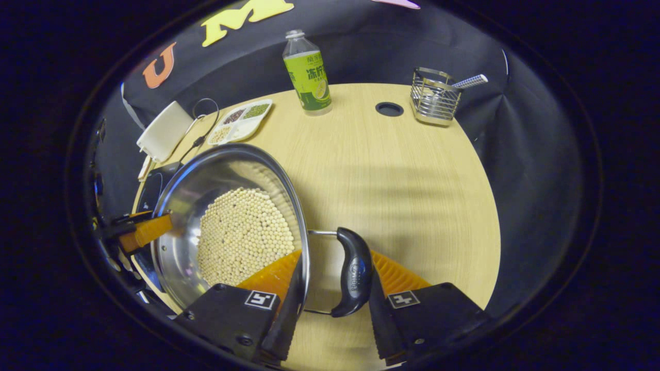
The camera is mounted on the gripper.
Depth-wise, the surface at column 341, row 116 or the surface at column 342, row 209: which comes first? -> the surface at column 342, row 209
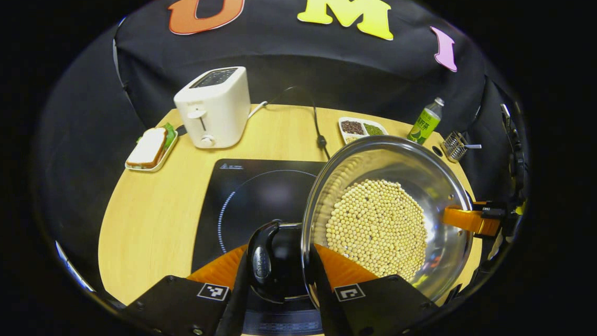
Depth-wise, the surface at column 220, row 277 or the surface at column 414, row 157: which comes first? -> the surface at column 220, row 277
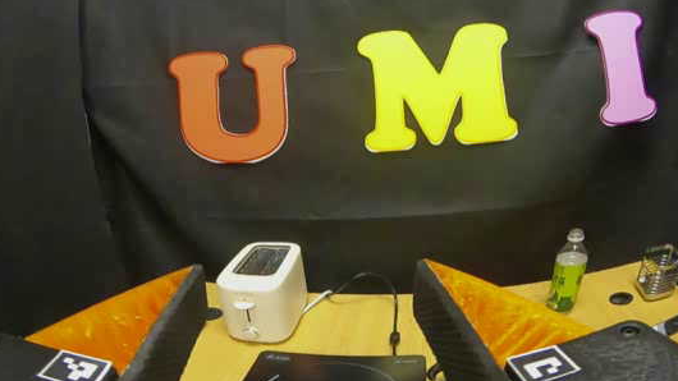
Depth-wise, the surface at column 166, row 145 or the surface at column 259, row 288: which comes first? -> the surface at column 259, row 288
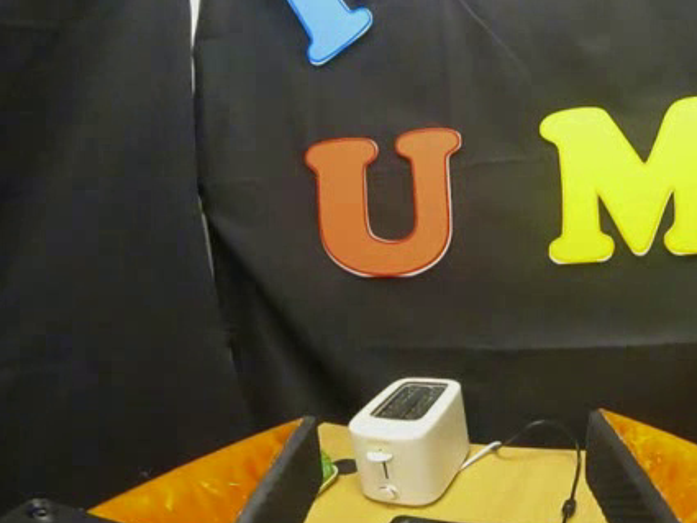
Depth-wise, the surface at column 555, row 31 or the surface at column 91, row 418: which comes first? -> the surface at column 555, row 31
